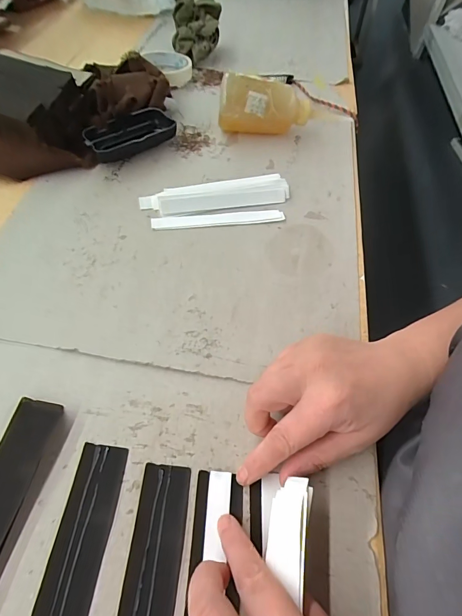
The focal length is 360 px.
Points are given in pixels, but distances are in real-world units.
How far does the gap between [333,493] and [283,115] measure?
42.7cm

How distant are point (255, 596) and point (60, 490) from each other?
143 millimetres

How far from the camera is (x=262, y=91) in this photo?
1.447 feet

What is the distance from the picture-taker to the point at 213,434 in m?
0.266

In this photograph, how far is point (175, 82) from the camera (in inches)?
21.20

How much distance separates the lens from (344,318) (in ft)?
1.079

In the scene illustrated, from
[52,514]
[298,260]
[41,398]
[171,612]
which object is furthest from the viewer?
[298,260]

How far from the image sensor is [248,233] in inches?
15.17

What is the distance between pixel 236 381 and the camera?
28.9 cm

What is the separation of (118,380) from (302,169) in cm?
33.9

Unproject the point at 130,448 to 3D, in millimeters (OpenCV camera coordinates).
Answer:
(-73, 101, 257)

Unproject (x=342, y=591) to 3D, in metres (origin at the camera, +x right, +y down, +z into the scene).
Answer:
(0.068, 0.172, 0.216)

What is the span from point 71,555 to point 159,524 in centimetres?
5.5

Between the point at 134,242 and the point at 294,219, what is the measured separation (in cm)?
17.5

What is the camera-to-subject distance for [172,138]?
0.459 metres

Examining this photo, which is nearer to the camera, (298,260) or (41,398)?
(41,398)

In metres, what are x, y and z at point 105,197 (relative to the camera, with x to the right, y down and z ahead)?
(-0.141, -0.124, 0.398)

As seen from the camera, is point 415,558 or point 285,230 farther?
point 285,230

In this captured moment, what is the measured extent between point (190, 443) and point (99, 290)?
6.51 inches

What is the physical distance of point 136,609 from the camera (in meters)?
0.207

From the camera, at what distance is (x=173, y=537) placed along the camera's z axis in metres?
0.229

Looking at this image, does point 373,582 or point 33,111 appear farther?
point 33,111

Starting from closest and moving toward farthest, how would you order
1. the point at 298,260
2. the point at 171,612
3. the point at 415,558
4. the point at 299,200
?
the point at 415,558
the point at 171,612
the point at 298,260
the point at 299,200
